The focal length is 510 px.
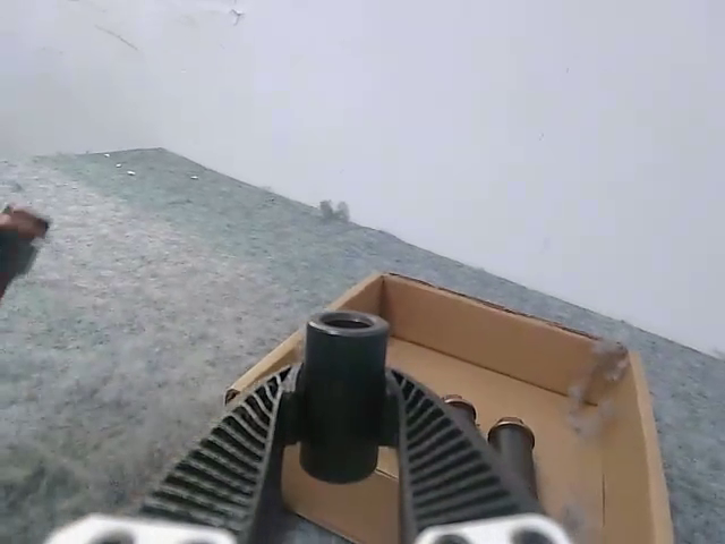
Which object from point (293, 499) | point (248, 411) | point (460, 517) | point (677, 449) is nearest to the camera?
point (460, 517)

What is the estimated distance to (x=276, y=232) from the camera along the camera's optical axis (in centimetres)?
50.1

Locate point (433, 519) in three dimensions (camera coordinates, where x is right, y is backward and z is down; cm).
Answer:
(0.9, -7.9, 3.8)

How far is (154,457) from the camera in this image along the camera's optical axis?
0.727 feet

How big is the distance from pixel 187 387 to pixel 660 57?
1.309 feet

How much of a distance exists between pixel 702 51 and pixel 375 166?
297 mm

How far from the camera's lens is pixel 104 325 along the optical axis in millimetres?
305

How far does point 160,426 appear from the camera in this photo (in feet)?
0.786

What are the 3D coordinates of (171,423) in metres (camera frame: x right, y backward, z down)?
(-0.095, -0.242, 0.071)

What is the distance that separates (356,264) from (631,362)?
0.816ft

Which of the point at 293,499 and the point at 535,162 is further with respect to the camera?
the point at 535,162

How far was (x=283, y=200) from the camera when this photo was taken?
0.599 metres

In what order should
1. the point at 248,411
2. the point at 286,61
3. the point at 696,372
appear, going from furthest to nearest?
the point at 286,61
the point at 696,372
the point at 248,411

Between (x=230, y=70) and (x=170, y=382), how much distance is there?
45.4 cm

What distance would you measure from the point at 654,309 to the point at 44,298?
466mm

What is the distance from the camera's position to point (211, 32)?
1.970ft

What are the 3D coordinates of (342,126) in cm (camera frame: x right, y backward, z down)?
(-3.3, -54.8, -15.7)

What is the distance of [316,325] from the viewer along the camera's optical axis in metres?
0.115

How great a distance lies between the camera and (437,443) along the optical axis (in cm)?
9.6

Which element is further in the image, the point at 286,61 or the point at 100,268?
the point at 286,61

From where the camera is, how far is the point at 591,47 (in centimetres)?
40.3

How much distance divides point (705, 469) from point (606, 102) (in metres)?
0.278

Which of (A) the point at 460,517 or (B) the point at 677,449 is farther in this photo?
(B) the point at 677,449
